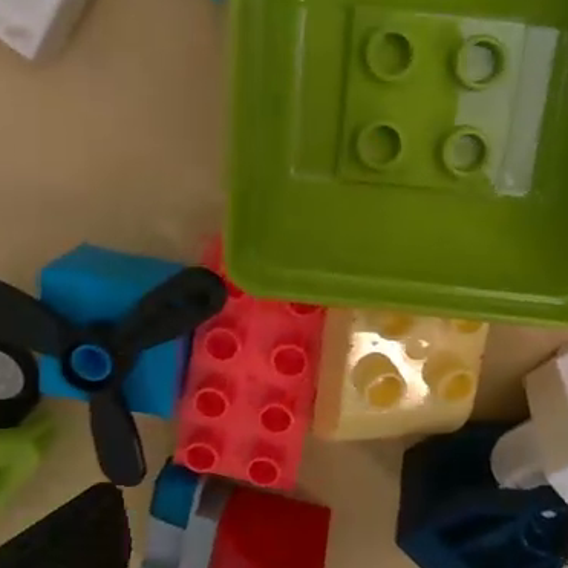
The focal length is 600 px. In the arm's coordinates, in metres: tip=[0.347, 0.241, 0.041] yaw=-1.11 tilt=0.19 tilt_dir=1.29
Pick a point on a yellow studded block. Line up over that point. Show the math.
Yellow studded block: pixel (398, 374)
Going straight down, the gripper lands at: (371, 398)
Offset right in the image ≈ 0.006 m
Offset up in the image ≈ 0.005 m
Image right, in the arm's axes = (cos(yaw), sin(yaw)) = (cos(-1.11), sin(-1.11)) = (0.445, -0.896)
Image up, in the arm's axes = (-sin(yaw), cos(yaw)) = (0.896, 0.445)
Move = offset right × image right + offset up × image up = 0.006 × (0.445, -0.896) + 0.005 × (0.896, 0.445) = (0.007, -0.003) m
New position = tip + move = (0.347, 0.241) + (0.007, -0.003) = (0.354, 0.238) m
Distance to move = √(0.007² + (-0.003)²) = 0.008 m
Already lined up (within 0.02 m)? 0.008 < 0.02, so yes
